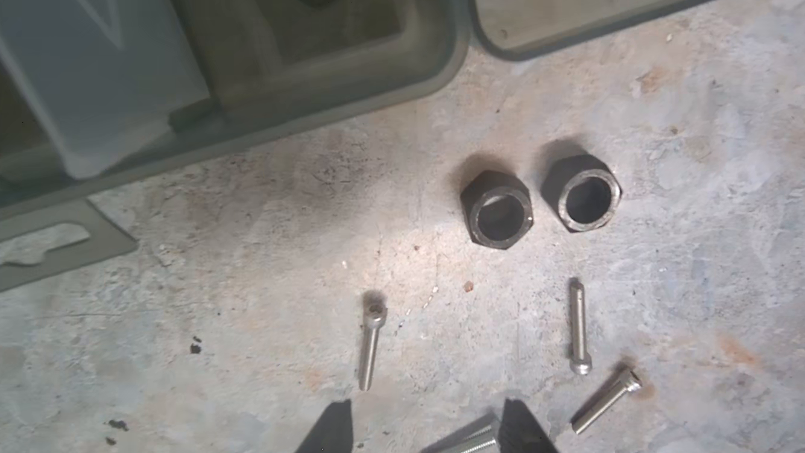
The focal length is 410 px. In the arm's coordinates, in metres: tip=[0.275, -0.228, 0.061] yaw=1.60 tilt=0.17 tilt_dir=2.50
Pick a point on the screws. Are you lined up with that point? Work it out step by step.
Screws: pixel (369, 344)
Spot straight below the gripper: (412, 285)
Error right in the picture ≈ -0.016 m
Error up in the picture ≈ -0.024 m
Picture right, in the arm's axes = (cos(yaw), sin(yaw)) = (cos(1.60), sin(1.60)) = (-0.029, 1.000)
Picture up, in the arm's axes = (-sin(yaw), cos(yaw)) = (-1.000, -0.029)
Move = error right × picture right + error up × picture up = -0.016 × (-0.029, 1.000) + (-0.024) × (-1.000, -0.029) = (0.024, -0.015) m
New position = tip + move = (0.275, -0.228) + (0.024, -0.015) = (0.299, -0.243) m
Distance to move = √(0.024² + (-0.015)²) = 0.028 m
Lined up (within 0.02 m)? 0.028 ≥ 0.02, so no
